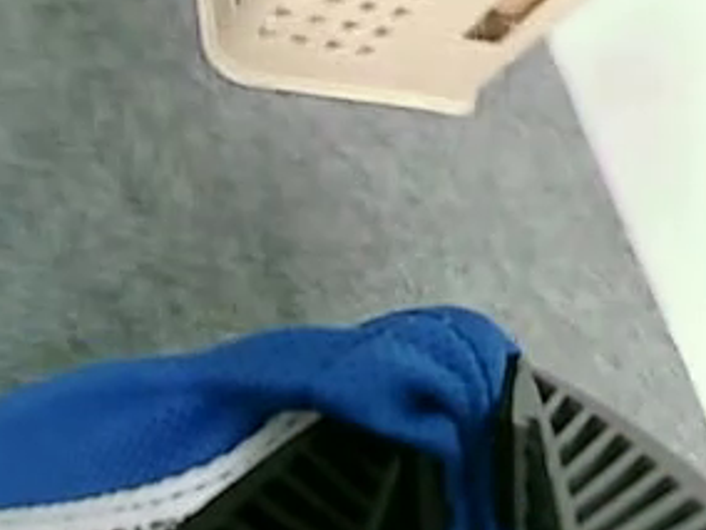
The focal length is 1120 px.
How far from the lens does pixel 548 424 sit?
118 mm

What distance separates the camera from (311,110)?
0.50m

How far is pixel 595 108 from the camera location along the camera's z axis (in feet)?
1.97

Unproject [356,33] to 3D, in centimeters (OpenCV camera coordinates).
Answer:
(0.1, -9.7, 47.3)

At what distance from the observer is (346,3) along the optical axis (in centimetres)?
45.3

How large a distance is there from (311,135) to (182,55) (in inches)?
2.47

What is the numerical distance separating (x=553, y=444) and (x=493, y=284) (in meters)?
0.40

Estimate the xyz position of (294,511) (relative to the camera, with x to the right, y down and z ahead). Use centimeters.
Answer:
(-0.5, 2.3, 10.7)

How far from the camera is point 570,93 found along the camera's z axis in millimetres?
599

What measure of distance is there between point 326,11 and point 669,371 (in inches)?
9.65

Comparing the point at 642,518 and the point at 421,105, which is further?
the point at 421,105

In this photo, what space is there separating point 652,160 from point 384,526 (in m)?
0.49

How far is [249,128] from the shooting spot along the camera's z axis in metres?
0.48

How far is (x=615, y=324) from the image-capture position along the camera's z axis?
0.54 meters

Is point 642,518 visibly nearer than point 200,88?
Yes

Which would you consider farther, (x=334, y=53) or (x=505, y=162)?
(x=505, y=162)

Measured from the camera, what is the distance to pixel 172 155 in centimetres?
45.9

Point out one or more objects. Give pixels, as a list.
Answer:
- shirt (95, 449)
